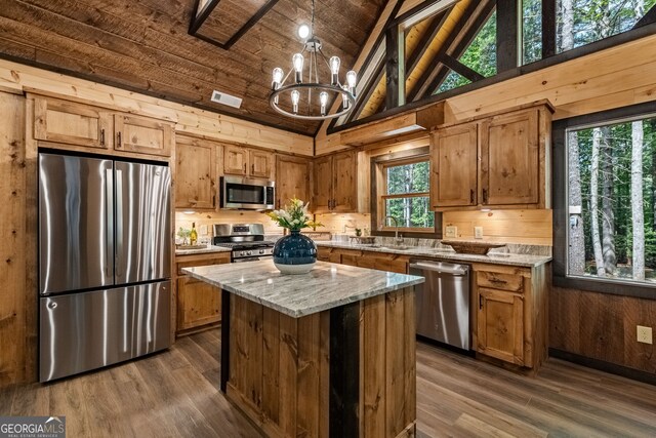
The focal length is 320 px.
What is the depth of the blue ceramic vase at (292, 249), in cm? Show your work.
Edge pixels: (272, 254), (317, 254)
Actual size ≈ 29.3 cm
Size in pixels = 317 - 272 = 45 px
Distance = focal length · actual size / size in pixels = 320 · 29.3 / 45 = 208.4 cm
